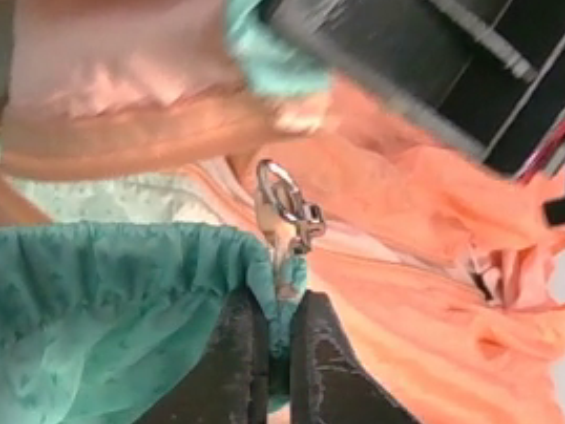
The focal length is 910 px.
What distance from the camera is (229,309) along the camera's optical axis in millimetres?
132

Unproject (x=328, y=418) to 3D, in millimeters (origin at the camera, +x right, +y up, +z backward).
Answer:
(5, -21, -91)

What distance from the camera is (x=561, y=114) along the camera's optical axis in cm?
21.0

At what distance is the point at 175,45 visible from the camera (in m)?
0.177

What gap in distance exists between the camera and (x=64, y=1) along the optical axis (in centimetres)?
19.4

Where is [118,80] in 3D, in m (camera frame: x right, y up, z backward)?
(-0.033, 0.027, -0.183)

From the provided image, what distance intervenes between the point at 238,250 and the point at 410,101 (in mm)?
76

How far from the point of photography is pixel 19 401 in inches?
6.70

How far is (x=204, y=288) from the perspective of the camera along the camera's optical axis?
148 millimetres

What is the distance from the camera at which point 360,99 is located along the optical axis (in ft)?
1.844

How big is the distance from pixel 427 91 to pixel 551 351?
0.460m

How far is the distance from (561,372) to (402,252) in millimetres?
258

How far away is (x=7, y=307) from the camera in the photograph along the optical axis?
165mm

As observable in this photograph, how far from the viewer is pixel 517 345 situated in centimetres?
59.4

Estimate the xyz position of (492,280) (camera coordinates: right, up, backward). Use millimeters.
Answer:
(149, -48, -641)
